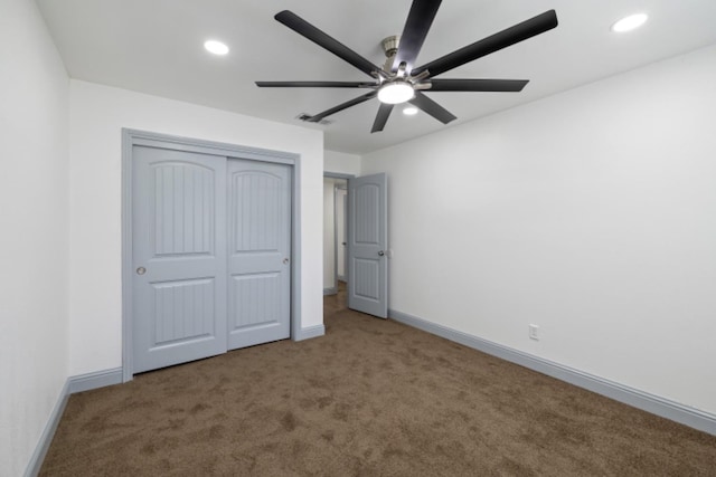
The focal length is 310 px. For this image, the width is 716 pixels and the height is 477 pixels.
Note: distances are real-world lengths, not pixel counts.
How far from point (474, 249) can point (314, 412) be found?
234 cm

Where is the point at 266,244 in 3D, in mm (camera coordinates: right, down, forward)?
(-1040, 64, 3521)

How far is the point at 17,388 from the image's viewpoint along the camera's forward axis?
4.66 ft

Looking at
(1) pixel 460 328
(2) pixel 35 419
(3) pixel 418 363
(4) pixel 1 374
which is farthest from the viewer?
(1) pixel 460 328

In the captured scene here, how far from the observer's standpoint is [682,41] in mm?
1990

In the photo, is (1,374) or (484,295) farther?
(484,295)

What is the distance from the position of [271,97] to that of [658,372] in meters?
3.76

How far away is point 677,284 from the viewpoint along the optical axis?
85.0 inches

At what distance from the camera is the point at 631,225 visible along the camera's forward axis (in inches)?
92.6

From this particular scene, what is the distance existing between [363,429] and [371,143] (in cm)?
347

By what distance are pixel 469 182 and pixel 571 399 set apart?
7.31 ft

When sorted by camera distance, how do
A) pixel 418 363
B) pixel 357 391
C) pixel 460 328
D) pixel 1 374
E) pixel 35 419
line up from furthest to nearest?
pixel 460 328, pixel 418 363, pixel 357 391, pixel 35 419, pixel 1 374

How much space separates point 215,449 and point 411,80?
2448 mm

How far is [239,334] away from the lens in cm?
335

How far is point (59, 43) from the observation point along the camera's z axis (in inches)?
79.0

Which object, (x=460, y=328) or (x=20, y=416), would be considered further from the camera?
(x=460, y=328)

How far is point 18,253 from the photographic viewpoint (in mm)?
1475

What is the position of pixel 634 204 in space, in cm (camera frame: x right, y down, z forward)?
(210, -25, 234)

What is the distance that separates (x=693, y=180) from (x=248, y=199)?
3.71 meters

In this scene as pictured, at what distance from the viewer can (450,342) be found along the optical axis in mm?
3604

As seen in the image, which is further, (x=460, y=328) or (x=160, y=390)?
(x=460, y=328)

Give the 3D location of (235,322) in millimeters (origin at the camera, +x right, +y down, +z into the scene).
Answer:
(-1322, 906, 3332)

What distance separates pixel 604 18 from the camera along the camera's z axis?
1757 mm
